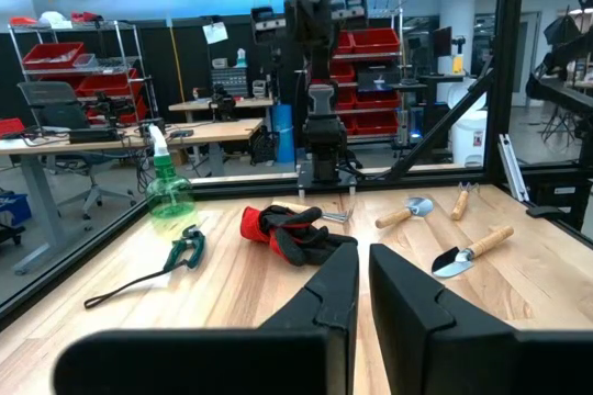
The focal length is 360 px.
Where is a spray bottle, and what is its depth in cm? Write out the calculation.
Pixel: (169, 198)
Edges: (162, 133), (172, 217)
Apparent size = √((172 − 162)² + (217 − 133)²) = 85 px
Physical size ≈ 15.9 cm
Distance = focal length × physical size ÷ apparent size = 360 × 15.9 ÷ 85 = 67.3 cm
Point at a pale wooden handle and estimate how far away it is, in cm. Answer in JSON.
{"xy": [491, 240], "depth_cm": 48.9}
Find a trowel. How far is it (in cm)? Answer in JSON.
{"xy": [452, 263], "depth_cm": 45.5}
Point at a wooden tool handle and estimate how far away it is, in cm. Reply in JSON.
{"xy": [459, 206], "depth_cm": 61.9}
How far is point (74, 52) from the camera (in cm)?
419.5
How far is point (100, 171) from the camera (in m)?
3.867
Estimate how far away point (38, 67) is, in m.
4.056
